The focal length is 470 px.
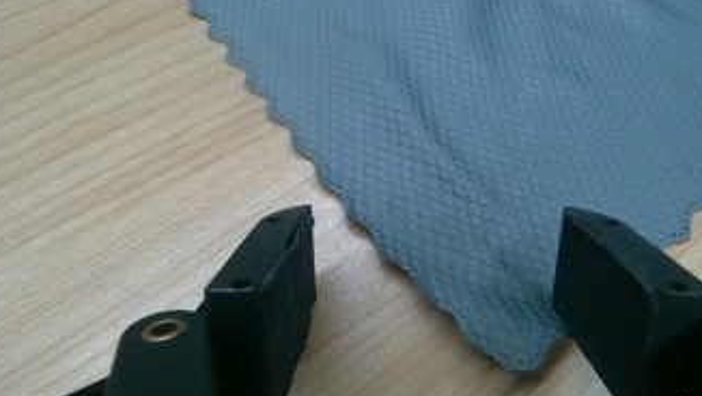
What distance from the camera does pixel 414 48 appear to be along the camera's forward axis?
0.148 m

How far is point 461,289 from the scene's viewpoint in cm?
10.7

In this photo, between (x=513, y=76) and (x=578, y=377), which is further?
(x=513, y=76)

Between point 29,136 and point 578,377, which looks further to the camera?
point 29,136

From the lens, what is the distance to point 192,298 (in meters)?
0.111

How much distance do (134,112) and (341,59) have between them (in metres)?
0.062

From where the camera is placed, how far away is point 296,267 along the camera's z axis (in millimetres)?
82

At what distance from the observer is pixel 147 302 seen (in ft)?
0.364

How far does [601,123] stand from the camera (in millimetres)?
128

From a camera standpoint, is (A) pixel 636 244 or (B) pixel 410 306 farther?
(B) pixel 410 306

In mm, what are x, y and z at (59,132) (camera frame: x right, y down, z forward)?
(-81, -18, 139)

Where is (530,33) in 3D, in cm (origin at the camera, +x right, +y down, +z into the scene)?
(5.7, -5.2, 14.5)

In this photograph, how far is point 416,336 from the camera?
102mm

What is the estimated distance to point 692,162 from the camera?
0.392 feet

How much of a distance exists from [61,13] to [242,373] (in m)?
0.151

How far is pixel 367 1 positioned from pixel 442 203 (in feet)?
0.268

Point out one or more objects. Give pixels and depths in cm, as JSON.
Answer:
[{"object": "table", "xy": [65, 140], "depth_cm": 13.7}, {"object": "cloth", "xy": [539, 95], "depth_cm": 13.5}]

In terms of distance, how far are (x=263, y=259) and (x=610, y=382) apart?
59 millimetres
